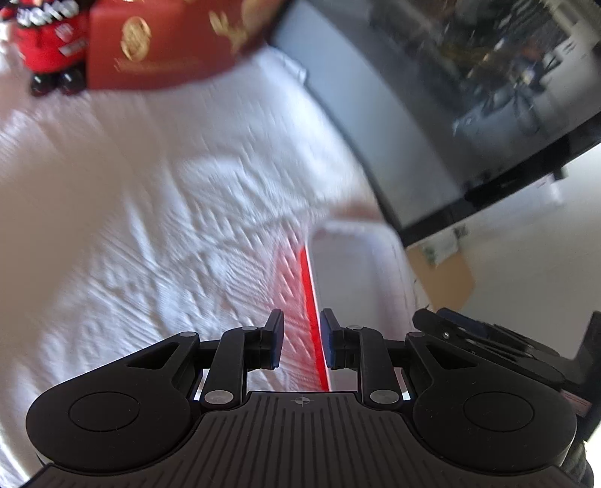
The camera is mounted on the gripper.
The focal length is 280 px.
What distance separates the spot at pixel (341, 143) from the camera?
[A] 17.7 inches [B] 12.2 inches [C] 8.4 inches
[B] 12.2 inches
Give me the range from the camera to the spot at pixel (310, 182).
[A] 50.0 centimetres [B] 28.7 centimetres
[B] 28.7 centimetres
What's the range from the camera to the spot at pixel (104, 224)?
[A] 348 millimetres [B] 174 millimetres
[B] 174 millimetres
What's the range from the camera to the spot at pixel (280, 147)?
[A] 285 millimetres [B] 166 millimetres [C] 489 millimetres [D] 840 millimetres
[A] 285 millimetres
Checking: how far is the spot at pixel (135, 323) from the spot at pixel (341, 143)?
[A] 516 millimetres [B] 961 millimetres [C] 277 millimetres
[C] 277 millimetres
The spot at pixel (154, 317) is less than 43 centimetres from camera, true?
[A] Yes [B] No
[A] Yes
